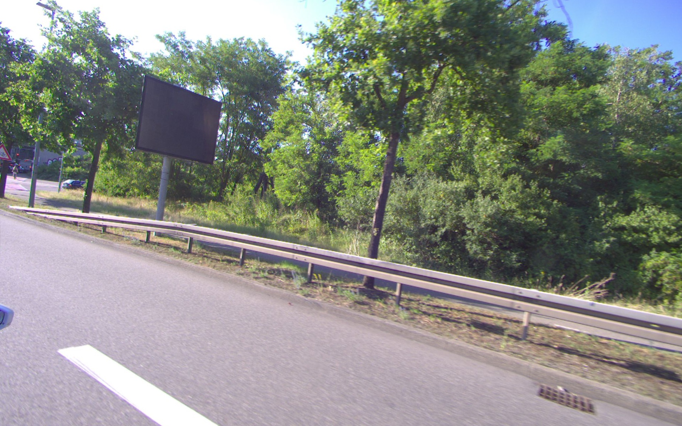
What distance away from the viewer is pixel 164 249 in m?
9.20

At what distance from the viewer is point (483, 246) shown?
9.90 meters

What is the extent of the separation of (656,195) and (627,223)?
84.6 inches

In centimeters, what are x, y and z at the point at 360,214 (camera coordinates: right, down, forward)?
(81, -36, 1596)

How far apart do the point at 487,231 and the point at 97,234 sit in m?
11.5

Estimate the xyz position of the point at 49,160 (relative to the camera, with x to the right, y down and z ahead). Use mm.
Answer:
(-55178, -11254, 65915)

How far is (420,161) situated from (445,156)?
226 centimetres

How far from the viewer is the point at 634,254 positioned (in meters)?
12.2

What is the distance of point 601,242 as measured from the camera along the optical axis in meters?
10.0

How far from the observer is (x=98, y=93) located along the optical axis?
12074 millimetres

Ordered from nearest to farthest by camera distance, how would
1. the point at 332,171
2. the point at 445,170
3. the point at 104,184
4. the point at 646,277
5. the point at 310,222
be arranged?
the point at 646,277 → the point at 445,170 → the point at 310,222 → the point at 332,171 → the point at 104,184

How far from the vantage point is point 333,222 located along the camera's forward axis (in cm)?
1830

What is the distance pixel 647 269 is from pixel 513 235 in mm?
3644

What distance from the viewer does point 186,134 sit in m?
11.3

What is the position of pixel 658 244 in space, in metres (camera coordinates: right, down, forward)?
(9.12, 0.60, 10.11)

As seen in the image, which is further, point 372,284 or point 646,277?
point 646,277

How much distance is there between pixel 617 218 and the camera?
10.7m

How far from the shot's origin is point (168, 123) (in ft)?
35.5

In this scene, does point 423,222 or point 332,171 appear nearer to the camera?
point 423,222

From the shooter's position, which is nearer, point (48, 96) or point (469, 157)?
point (48, 96)

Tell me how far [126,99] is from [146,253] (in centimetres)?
702

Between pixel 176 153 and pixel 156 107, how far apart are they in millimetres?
1379

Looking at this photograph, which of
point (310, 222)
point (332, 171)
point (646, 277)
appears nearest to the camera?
point (646, 277)
